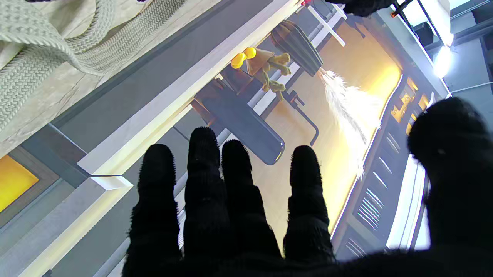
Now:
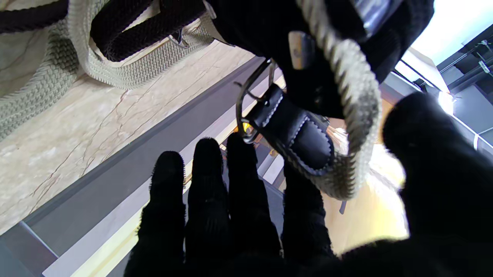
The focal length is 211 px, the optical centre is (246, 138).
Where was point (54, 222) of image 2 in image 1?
[78, 126]
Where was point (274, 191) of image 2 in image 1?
[260, 121]
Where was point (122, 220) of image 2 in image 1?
[135, 130]
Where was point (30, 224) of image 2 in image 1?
[57, 126]
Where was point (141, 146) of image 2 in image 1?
[145, 66]
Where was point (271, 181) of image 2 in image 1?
[259, 113]
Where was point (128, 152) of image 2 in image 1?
[133, 70]
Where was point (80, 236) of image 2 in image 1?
[101, 140]
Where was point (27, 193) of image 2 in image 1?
[55, 101]
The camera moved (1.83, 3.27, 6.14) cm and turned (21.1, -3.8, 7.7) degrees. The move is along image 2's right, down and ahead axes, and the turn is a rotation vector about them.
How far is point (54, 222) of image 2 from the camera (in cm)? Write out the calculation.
In image 1: (78, 126)
Lens distortion: small
With the camera's turn undone = (78, 126) rotated by (-21.1, 3.8, -7.7) degrees = (95, 227)
Parallax in x = 95 − 54 = 41 px
Pixels from centre = 95 − 246 = -151 px
Depth = (focal length × move right − pixels from centre × move ahead) / parallax = (211 × 1.83 − (-151) × 6.14) / 41 = (386.13 − (-927.14)) / 41 = 1313.27 / 41 = 32.0 cm
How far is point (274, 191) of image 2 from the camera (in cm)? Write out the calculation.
In image 1: (260, 121)
Lens distortion: small
With the camera's turn undone = (260, 121) rotated by (-21.1, 3.8, -7.7) degrees = (278, 198)
Parallax in y = 198 − 191 = 7 px, too small to triangulate
Estimated depth ≈ 45.3 cm
